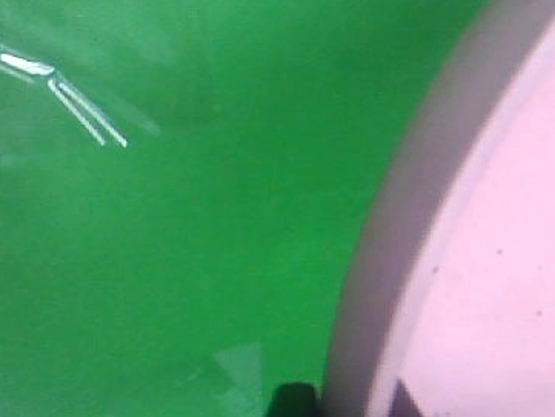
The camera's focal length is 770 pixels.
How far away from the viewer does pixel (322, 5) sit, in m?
0.256m
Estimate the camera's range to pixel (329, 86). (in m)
0.268m
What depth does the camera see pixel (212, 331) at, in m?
0.283m
